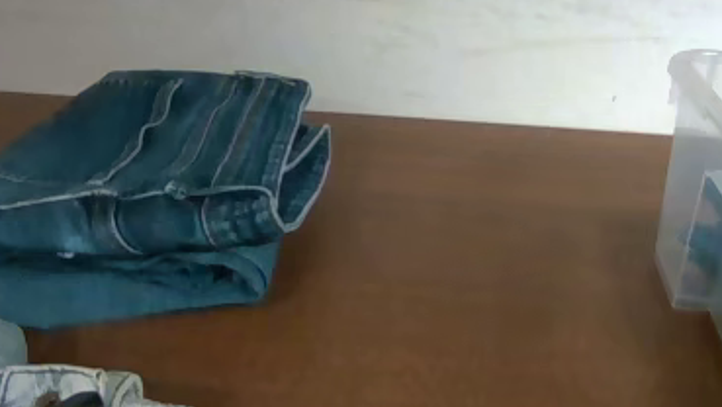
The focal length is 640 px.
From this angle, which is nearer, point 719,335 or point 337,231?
point 719,335

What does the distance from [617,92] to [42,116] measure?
546 millimetres

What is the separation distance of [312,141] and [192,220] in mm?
122

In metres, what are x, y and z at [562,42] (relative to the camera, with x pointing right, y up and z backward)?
(0.185, 0.148, -0.566)

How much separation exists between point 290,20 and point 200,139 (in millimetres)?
207

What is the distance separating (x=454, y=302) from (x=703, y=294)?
5.86 inches

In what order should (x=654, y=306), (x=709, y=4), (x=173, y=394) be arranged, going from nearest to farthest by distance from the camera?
1. (x=173, y=394)
2. (x=654, y=306)
3. (x=709, y=4)

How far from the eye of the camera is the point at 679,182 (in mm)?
376

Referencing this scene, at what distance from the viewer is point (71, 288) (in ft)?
1.233

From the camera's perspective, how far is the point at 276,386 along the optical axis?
0.330 metres

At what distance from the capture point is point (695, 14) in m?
0.534

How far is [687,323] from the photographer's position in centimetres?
36.1

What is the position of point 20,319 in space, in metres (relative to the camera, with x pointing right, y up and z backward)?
(-0.187, -0.064, -0.371)

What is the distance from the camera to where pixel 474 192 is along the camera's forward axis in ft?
1.635

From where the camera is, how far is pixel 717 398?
312 mm

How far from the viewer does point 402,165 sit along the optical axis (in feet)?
1.770

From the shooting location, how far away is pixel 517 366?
336 millimetres

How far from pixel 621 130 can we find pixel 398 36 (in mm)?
235

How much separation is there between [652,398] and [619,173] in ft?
0.842

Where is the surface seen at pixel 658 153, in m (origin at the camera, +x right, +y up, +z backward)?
(0.272, 0.046, -0.555)

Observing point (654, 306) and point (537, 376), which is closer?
point (537, 376)

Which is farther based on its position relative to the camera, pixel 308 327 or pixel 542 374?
pixel 308 327

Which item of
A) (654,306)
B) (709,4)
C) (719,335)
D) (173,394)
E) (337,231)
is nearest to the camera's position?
(173,394)
